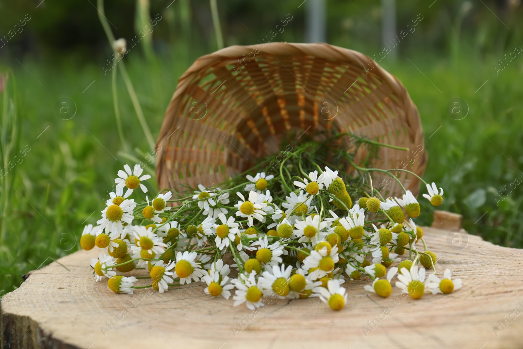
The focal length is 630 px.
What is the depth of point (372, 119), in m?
0.50
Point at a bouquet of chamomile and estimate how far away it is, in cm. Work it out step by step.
Location: (271, 233)
Endpoints: (82, 235), (420, 230)
Apparent size = sqrt((420 - 82)**2 + (235 - 230)**2) = 338 px
True size ~ 21.3 cm
Depth = focal length * true size / apparent size = 630 * 21.3 / 338 = 39.7 cm
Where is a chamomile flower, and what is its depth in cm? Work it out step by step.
Location: (247, 291)
Endpoints: (242, 273), (253, 309)
Apparent size = sqrt((253 - 242)**2 + (309 - 273)**2) = 38 px
True size ~ 2.2 cm
Depth = focal length * true size / apparent size = 630 * 2.2 / 38 = 36.5 cm
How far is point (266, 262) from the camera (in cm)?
37.7
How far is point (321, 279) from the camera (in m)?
0.37
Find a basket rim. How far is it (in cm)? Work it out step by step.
Location: (293, 52)
Endpoints: (178, 81), (404, 88)
Apparent size = sqrt((404 - 178)**2 + (88 - 81)**2) = 226 px
True size ~ 15.1 cm
Depth = focal length * true size / apparent size = 630 * 15.1 / 226 = 42.1 cm
